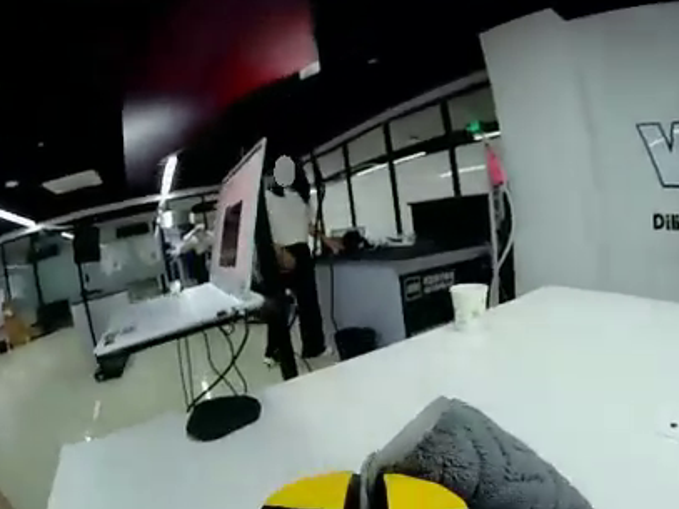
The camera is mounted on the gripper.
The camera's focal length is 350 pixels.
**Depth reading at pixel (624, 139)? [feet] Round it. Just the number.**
6

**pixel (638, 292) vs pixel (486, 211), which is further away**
pixel (486, 211)

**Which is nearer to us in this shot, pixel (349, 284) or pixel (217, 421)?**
pixel (217, 421)

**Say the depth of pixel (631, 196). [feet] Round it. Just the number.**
6

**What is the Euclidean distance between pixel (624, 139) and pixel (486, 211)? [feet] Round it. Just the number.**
5

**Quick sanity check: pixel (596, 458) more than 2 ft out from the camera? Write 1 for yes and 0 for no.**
0

